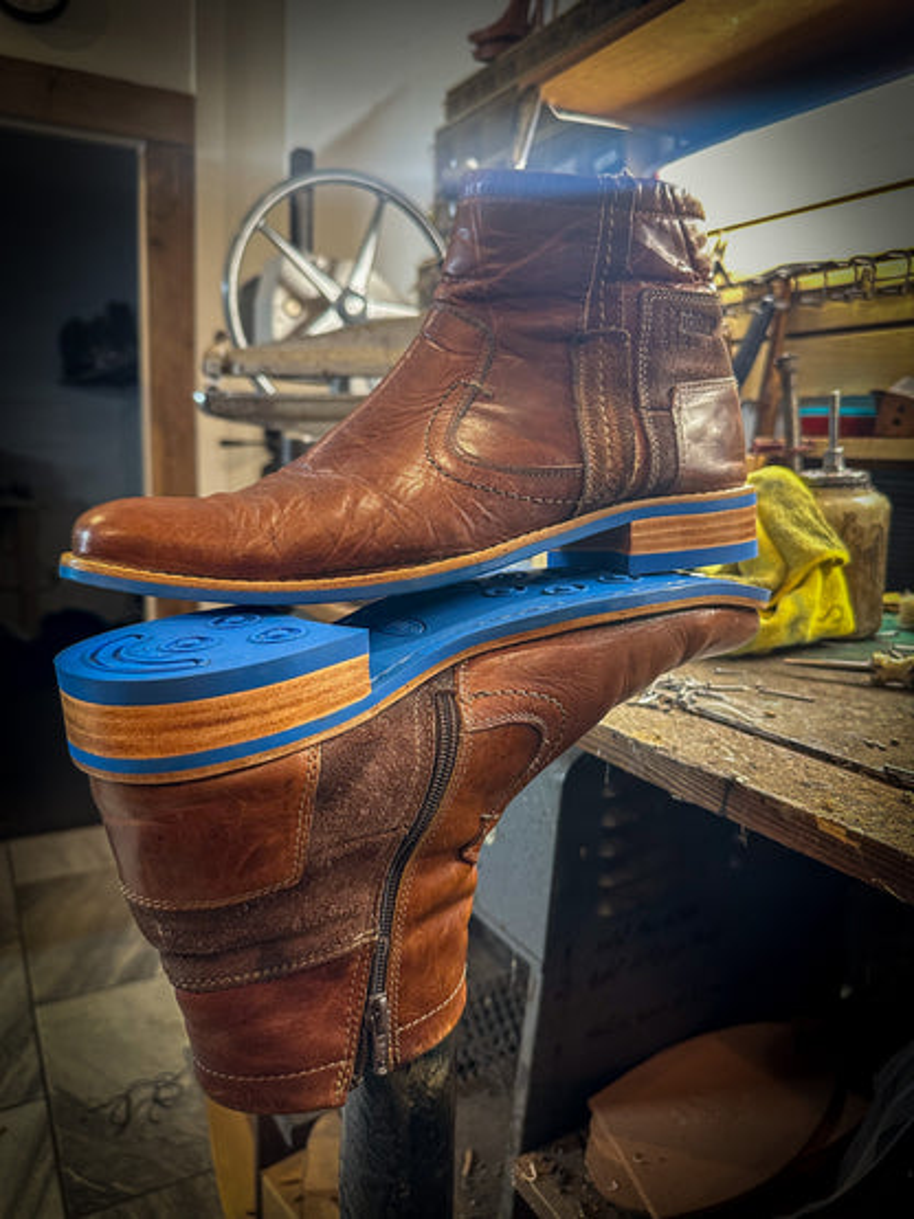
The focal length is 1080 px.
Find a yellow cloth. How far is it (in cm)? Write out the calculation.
Position in the image: (794, 565)
Endpoints: (778, 466), (807, 642)
Size in the image = √((807 − 778)² + (642 − 466)²) = 178 px
Real size ≈ 12.9 cm
Depth = focal length × real size / size in the image = 1080 × 12.9 / 178 = 78.3 cm
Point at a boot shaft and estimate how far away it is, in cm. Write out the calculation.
Position in the image: (570, 240)
Endpoints: (449, 244), (704, 233)
Size in the image = √((704 − 449)² + (244 − 233)²) = 255 px
Real size ≈ 11.2 cm
Depth = focal length × real size / size in the image = 1080 × 11.2 / 255 = 47.4 cm
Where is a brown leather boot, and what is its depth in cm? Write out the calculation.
Position in the image: (361, 855)
Endpoints: (183, 1007), (750, 605)
Size in the image = √((750 − 183)² + (1007 − 605)²) = 695 px
Real size ≈ 28.5 cm
Depth = focal length × real size / size in the image = 1080 × 28.5 / 695 = 44.3 cm
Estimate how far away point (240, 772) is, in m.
0.389
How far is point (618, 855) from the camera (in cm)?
71.5
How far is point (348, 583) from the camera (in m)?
0.442
